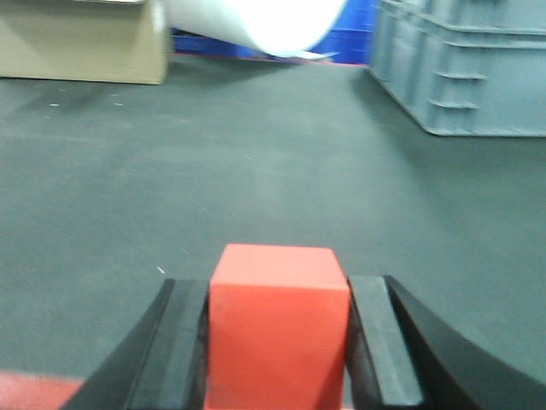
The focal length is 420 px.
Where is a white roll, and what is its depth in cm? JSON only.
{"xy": [257, 20], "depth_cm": 115.6}
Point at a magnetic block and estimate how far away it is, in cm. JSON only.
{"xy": [277, 334], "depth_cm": 9.4}
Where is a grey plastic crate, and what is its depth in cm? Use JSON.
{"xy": [465, 64], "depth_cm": 84.7}
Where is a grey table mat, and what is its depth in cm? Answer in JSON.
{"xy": [257, 171], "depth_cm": 76.5}
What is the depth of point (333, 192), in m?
0.71
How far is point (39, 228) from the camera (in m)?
0.59
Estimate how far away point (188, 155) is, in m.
0.80
